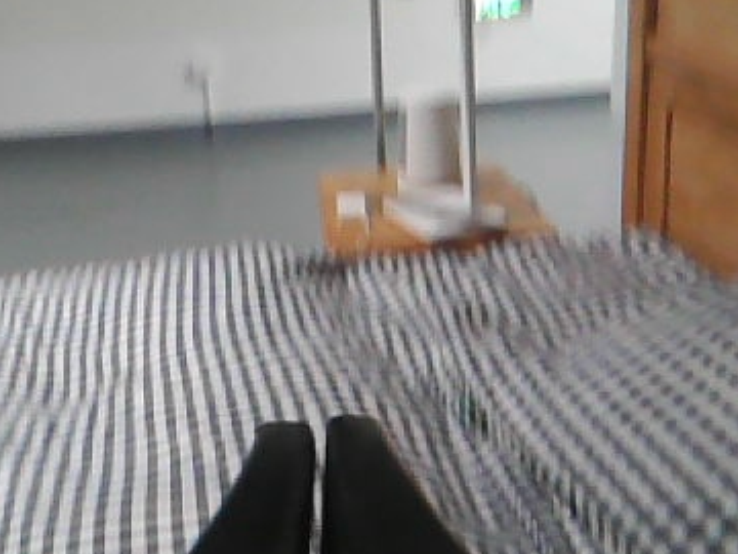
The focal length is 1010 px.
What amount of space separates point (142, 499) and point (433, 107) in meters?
1.238

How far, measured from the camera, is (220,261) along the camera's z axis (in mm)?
1437

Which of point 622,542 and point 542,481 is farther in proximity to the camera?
point 542,481

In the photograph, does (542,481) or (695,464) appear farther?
(542,481)

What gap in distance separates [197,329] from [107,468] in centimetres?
30.6

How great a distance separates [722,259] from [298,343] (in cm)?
61.8

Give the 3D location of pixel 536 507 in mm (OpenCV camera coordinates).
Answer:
(149, 206, 921)

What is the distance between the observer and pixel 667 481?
82.2 cm

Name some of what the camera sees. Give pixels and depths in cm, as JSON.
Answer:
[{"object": "bed", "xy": [726, 460], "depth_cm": 79.8}]

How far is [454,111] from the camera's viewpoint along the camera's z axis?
197.2 centimetres

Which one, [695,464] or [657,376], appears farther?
[657,376]

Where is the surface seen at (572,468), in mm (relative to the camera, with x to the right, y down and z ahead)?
(178, 167, 904)

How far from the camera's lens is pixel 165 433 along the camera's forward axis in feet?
3.249

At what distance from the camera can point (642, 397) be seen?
901mm

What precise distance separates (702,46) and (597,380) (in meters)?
0.636

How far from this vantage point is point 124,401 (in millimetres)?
1085

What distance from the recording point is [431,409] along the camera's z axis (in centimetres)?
109.2

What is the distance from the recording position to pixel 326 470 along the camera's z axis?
0.345ft
